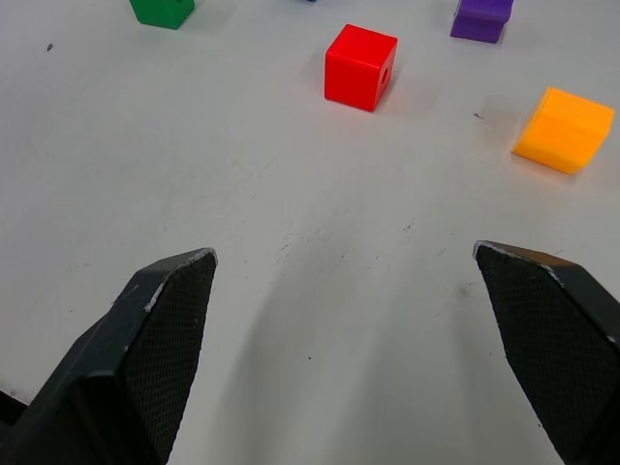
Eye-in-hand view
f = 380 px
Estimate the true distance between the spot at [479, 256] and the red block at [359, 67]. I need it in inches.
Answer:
4.9 in.
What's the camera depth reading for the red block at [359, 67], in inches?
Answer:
7.4 in.
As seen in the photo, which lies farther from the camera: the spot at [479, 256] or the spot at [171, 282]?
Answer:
The spot at [479, 256].
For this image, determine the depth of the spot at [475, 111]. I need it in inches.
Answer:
8.1 in.
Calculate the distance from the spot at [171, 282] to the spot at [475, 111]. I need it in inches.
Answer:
7.5 in.
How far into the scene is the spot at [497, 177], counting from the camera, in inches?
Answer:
7.1 in.
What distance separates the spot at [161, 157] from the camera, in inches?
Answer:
7.4 in.
